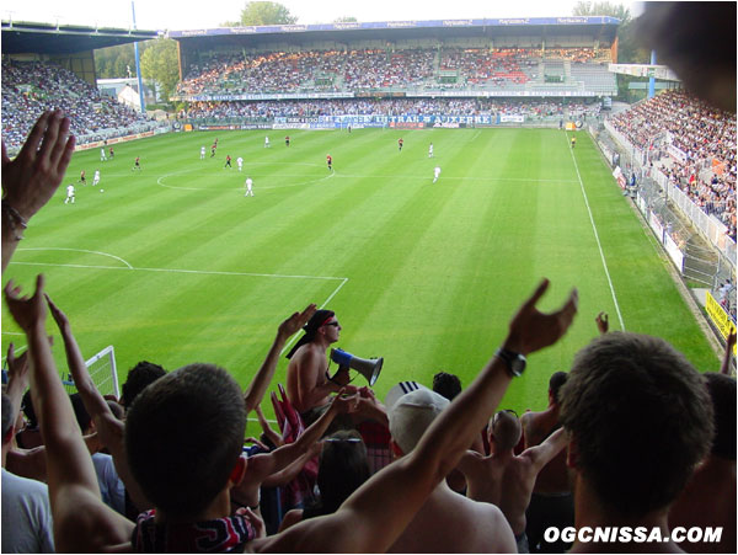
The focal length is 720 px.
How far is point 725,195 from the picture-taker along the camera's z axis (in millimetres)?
21016

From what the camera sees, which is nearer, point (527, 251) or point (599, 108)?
point (527, 251)

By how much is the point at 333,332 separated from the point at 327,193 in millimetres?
22288

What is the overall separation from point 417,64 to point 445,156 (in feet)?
116

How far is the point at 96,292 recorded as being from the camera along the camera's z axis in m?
17.2

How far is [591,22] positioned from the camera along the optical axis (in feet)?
206

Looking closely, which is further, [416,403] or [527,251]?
[527,251]

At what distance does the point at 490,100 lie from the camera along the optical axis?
66.4 metres

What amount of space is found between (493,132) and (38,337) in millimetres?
50929

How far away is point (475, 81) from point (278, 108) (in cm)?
1848

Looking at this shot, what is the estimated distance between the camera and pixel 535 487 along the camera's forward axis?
186 inches

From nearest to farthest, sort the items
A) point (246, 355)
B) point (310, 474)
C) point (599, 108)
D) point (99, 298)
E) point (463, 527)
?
point (463, 527) < point (310, 474) < point (246, 355) < point (99, 298) < point (599, 108)

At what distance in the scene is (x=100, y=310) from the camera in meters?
15.9

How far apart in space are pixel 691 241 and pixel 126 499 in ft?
58.4

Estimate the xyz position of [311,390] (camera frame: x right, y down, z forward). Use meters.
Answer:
(-0.53, 1.05, 6.68)

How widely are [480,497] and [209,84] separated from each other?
2909 inches

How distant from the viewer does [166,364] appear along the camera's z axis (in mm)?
13023

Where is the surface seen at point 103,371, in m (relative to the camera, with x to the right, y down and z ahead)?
(-4.20, 1.48, 11.36)

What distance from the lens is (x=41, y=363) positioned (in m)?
2.59

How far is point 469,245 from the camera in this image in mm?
20797

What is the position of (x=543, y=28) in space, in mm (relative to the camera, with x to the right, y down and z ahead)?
(16656, -23777, 68562)

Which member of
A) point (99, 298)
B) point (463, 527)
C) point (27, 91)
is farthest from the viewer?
point (27, 91)

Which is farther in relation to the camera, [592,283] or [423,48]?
[423,48]
